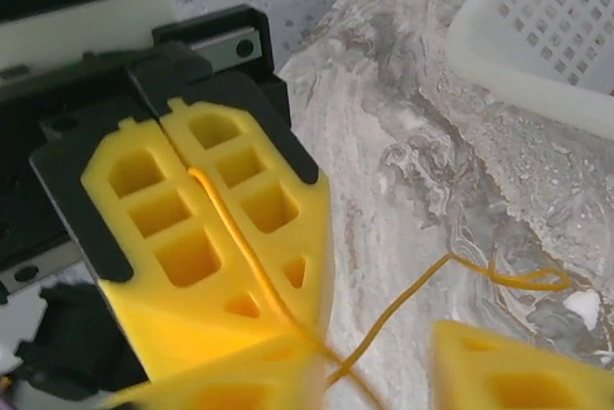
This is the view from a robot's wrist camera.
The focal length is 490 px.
<question>Which horizontal and vertical shift centers the end effector on the white basket located at (573, 102)?</question>
<answer>Right 84mm and up 6mm.</answer>
<question>Forward gap along the gripper's axis between gripper tips and the white basket located at (573, 102)?</question>
<answer>127mm.</answer>
